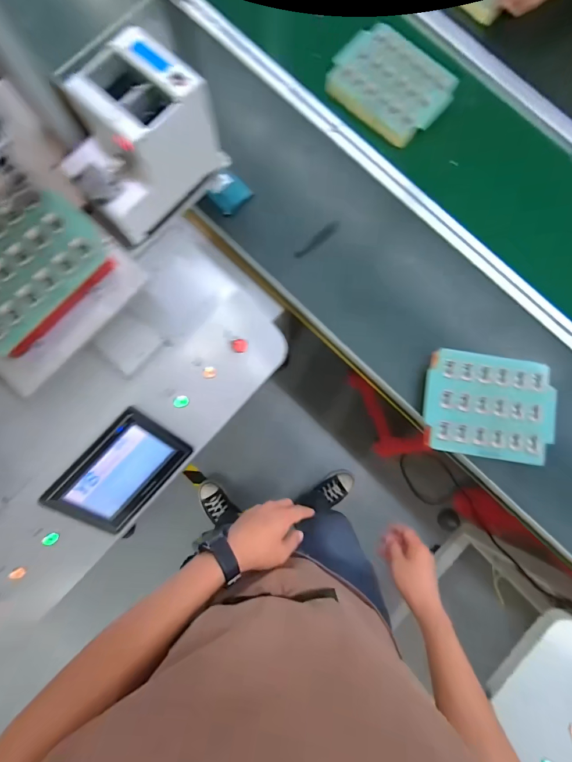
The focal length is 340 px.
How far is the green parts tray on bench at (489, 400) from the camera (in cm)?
59.4
